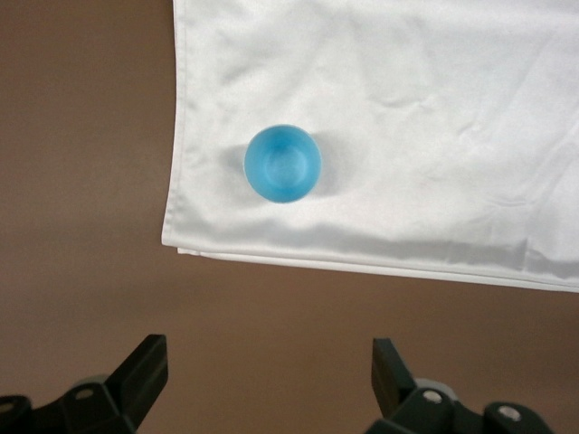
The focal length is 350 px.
In the wrist camera frame, the gripper points at the bright blue plastic cup at [282, 165] by going up.
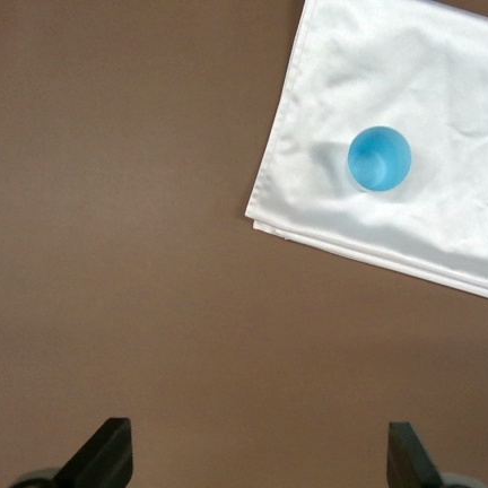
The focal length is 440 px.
In the wrist camera frame, the gripper points at the bright blue plastic cup at [378, 157] by going up.
